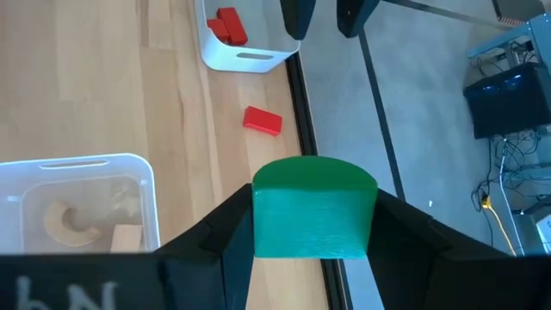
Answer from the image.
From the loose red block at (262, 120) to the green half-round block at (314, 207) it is 0.367 m.
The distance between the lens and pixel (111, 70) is 0.370 m.
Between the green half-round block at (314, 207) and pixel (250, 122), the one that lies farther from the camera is pixel (250, 122).
